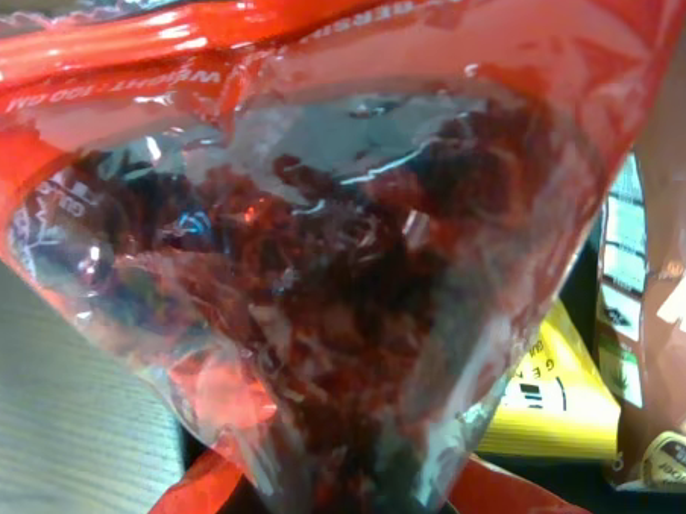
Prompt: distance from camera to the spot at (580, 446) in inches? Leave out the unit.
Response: 5.7

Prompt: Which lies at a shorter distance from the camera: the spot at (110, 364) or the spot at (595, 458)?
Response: spot at (595, 458)

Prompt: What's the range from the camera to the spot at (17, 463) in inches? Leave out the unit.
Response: 9.8

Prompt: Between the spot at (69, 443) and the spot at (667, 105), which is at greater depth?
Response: spot at (69, 443)

